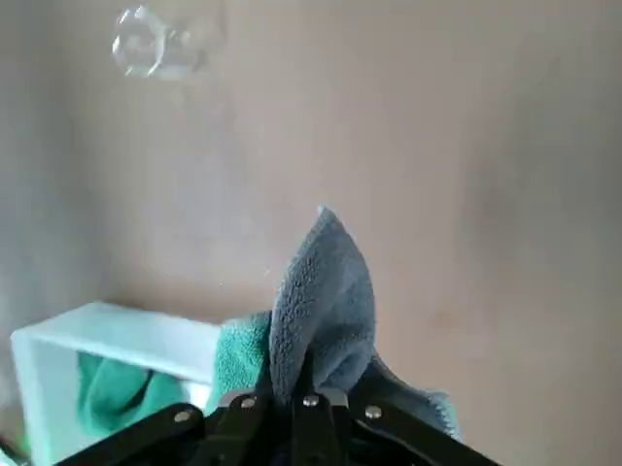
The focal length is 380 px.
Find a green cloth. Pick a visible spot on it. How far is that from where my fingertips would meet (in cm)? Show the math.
Where the fingertips would meet: at (291, 366), depth ≈ 15.6 cm
Green cloth: at (121, 393), depth ≈ 44.1 cm
Ahead = object depth − fingertip depth = 44.1 − 15.6 = 28.5 cm
Right of the fingertips ≈ -21.6 cm
Down from the fingertips ≈ 13.4 cm
Distance = √(ahead² + right² + down²) = √(28.5² + (-21.6)² + 13.4²) = 38.2 cm
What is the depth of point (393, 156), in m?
0.336
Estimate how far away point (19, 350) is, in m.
0.406
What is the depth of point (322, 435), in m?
0.086
